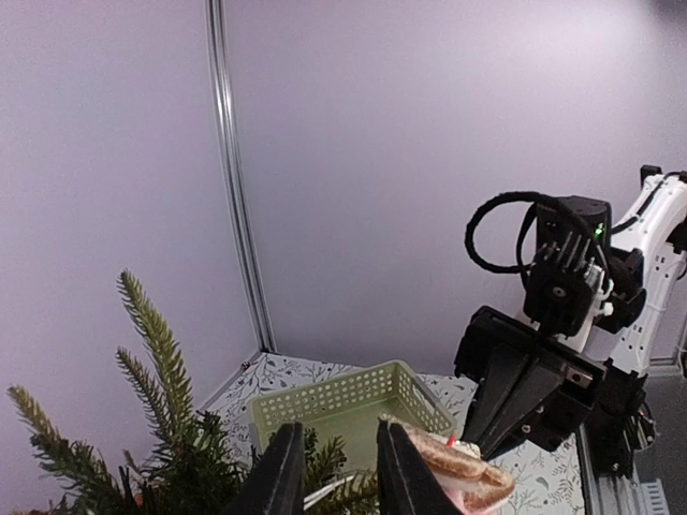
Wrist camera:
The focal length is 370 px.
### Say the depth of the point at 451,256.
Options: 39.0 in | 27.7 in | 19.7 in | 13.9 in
27.7 in

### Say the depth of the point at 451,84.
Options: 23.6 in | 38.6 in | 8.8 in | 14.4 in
23.6 in

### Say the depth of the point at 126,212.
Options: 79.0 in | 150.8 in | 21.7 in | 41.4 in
21.7 in

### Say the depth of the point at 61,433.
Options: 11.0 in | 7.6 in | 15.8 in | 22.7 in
15.8 in

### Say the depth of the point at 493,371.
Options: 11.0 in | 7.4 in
7.4 in

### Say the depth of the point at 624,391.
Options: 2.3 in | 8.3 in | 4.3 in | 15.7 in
15.7 in

